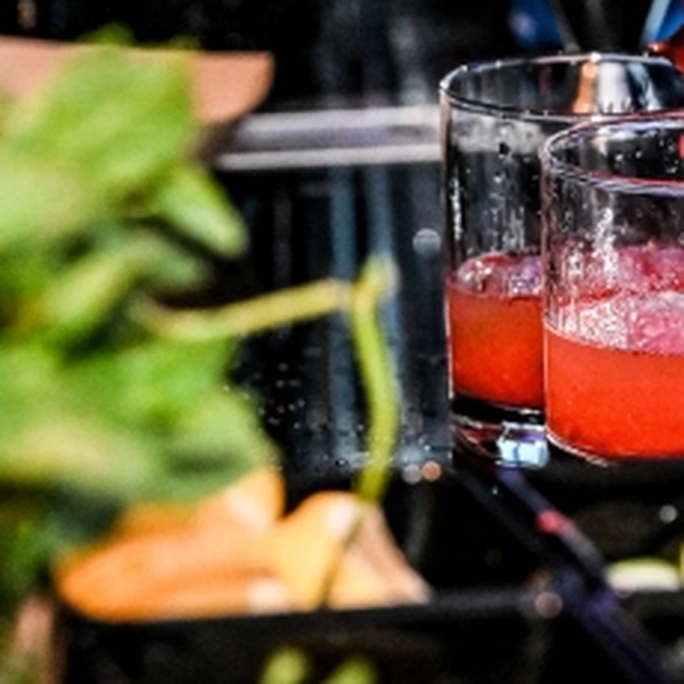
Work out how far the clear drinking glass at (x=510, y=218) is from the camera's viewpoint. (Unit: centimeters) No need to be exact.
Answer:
108 cm
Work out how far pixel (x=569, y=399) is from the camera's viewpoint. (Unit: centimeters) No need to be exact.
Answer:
101 cm
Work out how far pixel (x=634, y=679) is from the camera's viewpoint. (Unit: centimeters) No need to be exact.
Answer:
81 cm
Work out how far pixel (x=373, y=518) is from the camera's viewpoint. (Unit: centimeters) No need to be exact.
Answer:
88 cm
